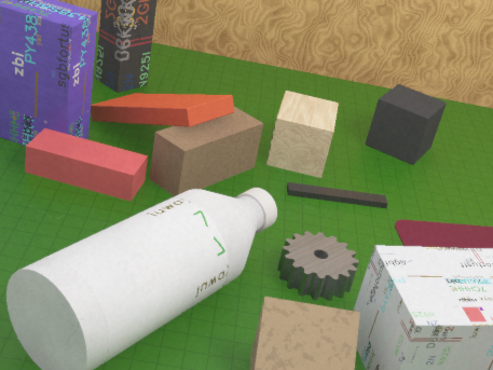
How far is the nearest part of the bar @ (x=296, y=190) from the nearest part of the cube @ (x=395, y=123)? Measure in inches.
Around 3.2 in
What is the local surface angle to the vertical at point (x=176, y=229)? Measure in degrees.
Around 74°
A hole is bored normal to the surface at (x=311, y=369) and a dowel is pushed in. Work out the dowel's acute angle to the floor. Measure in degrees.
Around 51°
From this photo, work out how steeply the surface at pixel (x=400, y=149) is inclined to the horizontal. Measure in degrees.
Around 90°
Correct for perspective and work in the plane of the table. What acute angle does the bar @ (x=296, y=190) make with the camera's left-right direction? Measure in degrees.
Around 2°
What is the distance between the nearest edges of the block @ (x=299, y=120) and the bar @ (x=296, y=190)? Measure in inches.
Around 0.9 in
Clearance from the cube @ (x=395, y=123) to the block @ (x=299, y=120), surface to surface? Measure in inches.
Around 1.6 in
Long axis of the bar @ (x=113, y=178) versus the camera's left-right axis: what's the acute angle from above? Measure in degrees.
Around 13°
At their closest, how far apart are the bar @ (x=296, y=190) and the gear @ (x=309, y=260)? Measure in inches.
Around 3.0 in
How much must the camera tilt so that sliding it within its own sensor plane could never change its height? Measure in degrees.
Around 59°
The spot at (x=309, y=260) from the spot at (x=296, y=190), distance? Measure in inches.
Around 4.5 in
